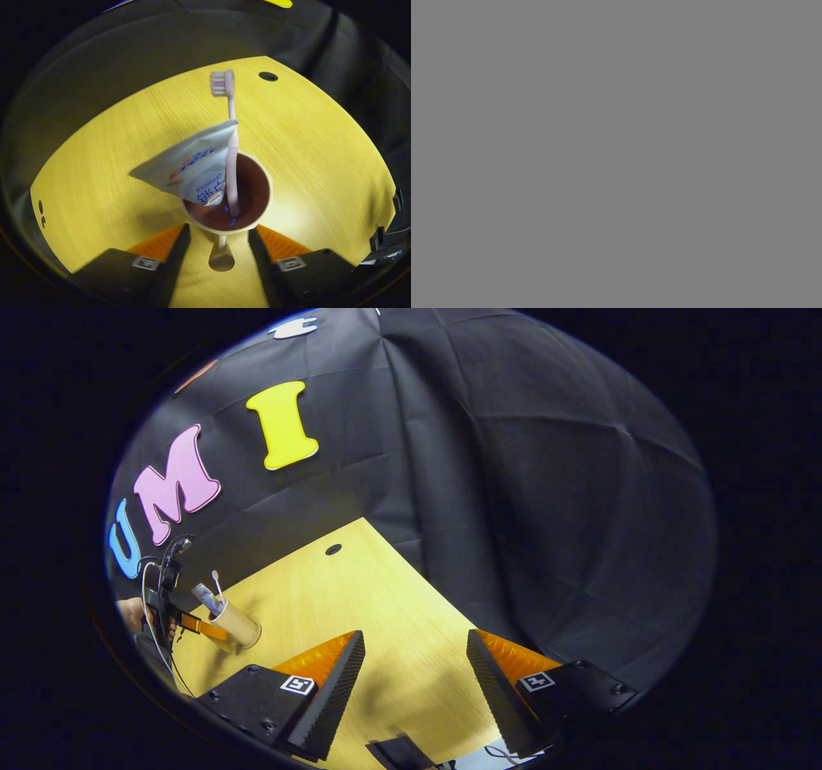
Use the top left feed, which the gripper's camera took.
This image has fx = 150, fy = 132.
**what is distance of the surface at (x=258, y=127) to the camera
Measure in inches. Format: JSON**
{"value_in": 10.4}

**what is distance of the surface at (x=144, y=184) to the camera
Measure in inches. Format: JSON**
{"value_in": 9.1}

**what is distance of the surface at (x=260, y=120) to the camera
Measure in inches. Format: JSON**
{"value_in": 10.7}

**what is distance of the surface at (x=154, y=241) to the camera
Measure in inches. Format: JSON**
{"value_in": 3.7}

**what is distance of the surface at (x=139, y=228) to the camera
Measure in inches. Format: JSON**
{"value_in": 7.8}

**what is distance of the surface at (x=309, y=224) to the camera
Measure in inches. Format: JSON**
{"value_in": 6.9}

